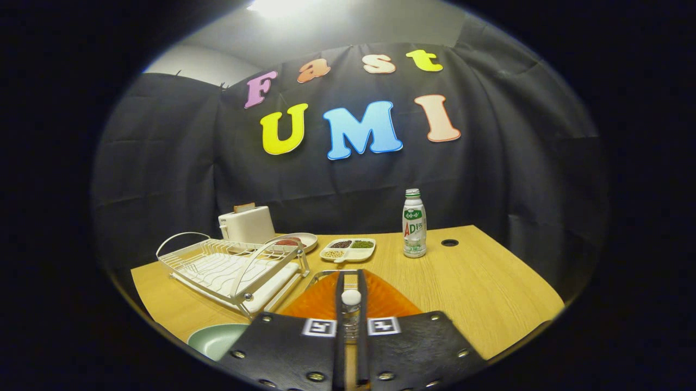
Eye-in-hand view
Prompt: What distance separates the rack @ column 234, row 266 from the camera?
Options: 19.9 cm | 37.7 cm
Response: 37.7 cm

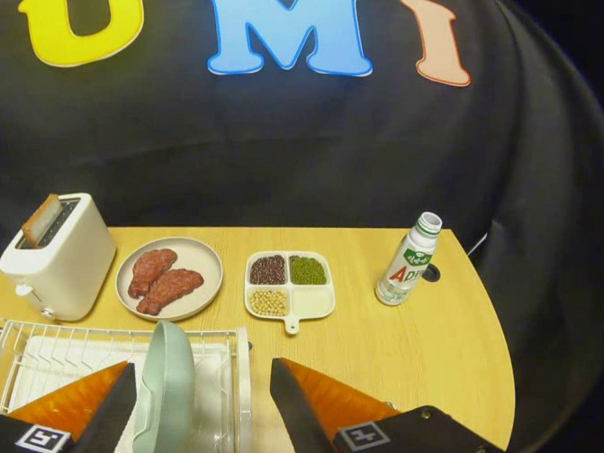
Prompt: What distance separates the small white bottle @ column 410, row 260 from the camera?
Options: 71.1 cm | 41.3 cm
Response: 41.3 cm

